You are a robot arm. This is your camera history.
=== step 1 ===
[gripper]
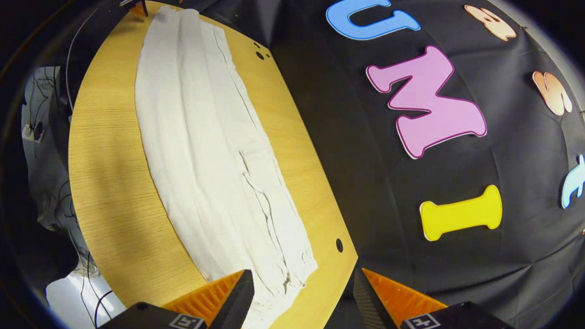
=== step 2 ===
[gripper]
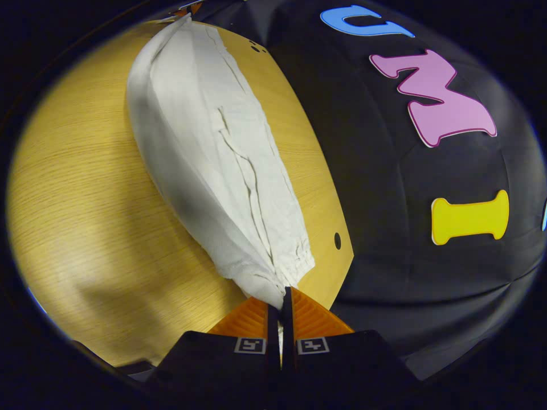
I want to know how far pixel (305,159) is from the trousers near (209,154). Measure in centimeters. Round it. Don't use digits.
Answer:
Thirty centimetres
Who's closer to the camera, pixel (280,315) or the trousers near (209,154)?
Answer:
Pixel (280,315)
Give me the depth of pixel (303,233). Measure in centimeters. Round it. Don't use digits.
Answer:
Thirty-four centimetres
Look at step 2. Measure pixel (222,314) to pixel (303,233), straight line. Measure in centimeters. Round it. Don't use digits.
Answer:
Twenty-two centimetres
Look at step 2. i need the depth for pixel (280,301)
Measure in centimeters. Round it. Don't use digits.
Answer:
Eleven centimetres
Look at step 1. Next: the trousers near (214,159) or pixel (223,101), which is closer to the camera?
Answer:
The trousers near (214,159)
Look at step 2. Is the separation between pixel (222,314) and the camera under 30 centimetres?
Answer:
Yes
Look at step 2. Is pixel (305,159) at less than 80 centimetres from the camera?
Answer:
Yes
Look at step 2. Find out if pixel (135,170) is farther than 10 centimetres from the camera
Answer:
Yes
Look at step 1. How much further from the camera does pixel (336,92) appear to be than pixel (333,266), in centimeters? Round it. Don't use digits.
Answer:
Eighteen centimetres
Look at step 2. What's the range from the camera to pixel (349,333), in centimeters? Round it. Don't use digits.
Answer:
Six centimetres
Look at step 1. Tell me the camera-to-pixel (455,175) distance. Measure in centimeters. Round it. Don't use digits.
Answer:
Forty-eight centimetres
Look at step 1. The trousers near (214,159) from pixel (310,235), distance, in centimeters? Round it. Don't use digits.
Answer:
Thirty-four centimetres
